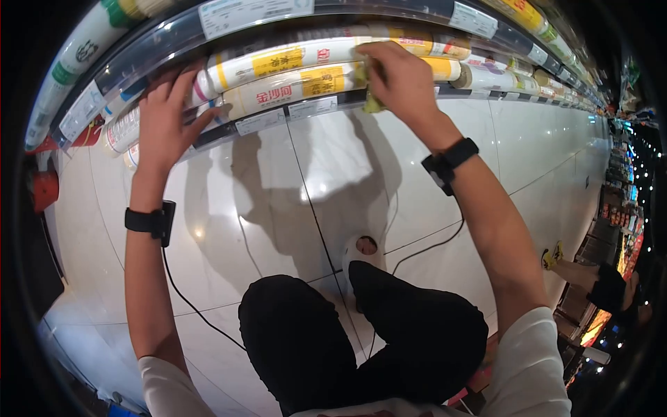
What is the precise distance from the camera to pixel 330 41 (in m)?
0.231

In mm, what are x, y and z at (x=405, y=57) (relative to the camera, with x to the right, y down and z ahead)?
(74, -184, 198)

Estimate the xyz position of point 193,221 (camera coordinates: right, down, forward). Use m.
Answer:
(-0.433, 0.029, 0.506)

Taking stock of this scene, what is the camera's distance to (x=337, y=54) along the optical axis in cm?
25.1

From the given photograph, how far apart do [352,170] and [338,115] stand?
0.530 feet

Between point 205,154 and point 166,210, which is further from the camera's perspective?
point 205,154

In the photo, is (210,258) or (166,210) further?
(210,258)

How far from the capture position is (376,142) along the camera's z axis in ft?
1.930

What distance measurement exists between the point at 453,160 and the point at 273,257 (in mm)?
530

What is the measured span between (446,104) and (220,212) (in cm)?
83.6

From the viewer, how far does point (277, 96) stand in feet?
0.963

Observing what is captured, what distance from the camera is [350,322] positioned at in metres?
0.711

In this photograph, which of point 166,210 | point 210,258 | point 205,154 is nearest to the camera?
point 166,210

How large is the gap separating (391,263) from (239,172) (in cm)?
55.4

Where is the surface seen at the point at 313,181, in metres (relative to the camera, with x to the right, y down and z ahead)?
(-0.082, -0.081, 0.572)

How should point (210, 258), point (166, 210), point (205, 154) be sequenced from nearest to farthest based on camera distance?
point (166, 210), point (205, 154), point (210, 258)

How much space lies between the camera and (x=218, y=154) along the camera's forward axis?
1.595 ft

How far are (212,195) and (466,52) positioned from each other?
706 millimetres

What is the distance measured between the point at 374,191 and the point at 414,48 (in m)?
0.414

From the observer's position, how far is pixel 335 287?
2.175ft

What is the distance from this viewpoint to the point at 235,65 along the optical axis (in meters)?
0.213

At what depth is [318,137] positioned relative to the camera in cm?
55.0
